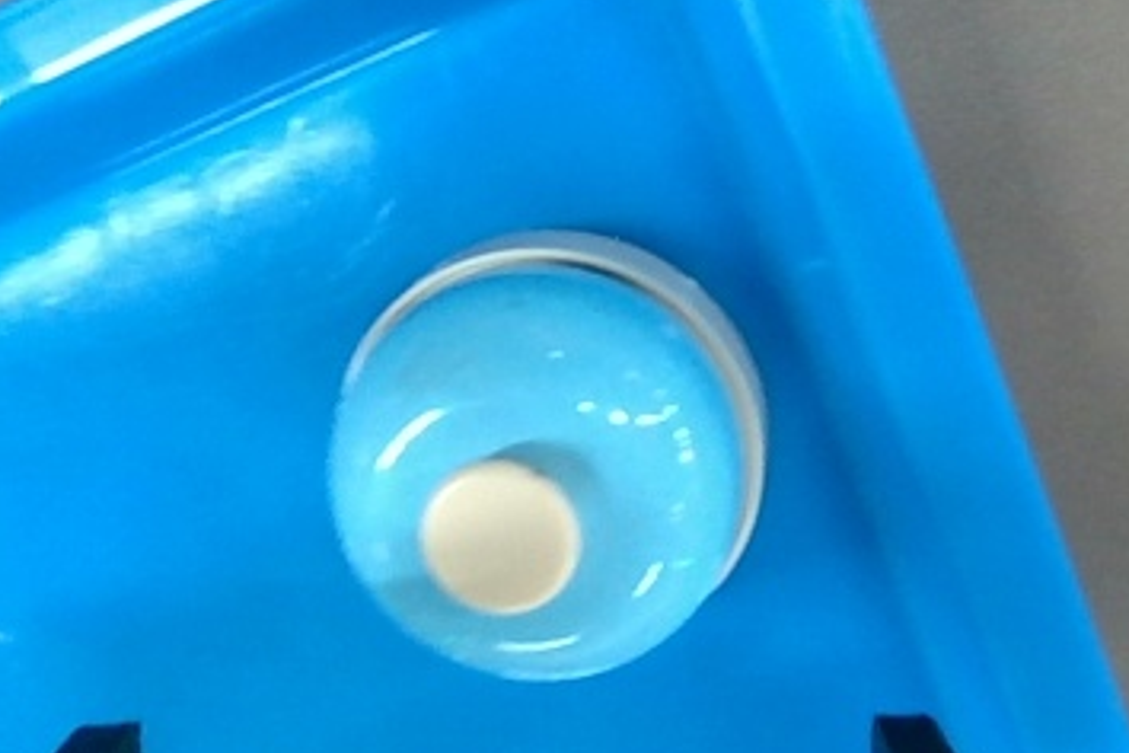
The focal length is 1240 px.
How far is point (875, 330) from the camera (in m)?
0.153
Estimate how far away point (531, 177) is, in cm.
18.6
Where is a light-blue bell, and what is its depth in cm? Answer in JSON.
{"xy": [553, 496], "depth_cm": 15.3}
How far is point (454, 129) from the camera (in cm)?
18.6
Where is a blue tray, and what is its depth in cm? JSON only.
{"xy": [43, 480], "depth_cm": 21.2}
